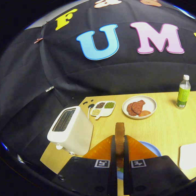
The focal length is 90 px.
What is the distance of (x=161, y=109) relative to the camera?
1.367 feet

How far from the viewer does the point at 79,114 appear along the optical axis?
0.380 m

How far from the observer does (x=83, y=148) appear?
12.39 inches

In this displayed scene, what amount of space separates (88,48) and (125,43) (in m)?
0.281

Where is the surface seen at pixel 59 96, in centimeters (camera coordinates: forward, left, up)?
(98.4, 45.9, 2.4)

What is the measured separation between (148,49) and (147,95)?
38.5 cm

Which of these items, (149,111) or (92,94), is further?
(92,94)

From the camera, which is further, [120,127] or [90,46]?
[90,46]

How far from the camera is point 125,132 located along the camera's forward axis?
38.5 cm

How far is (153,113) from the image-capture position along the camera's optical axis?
415mm

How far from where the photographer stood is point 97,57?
61.6 cm

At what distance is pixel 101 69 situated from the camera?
0.677m

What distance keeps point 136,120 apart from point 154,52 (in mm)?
518

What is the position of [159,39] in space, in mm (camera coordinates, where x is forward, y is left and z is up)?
(351, -355, 462)

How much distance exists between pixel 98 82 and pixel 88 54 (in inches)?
11.30

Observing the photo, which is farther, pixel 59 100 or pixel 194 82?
pixel 59 100

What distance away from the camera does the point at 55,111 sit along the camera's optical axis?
3.043ft
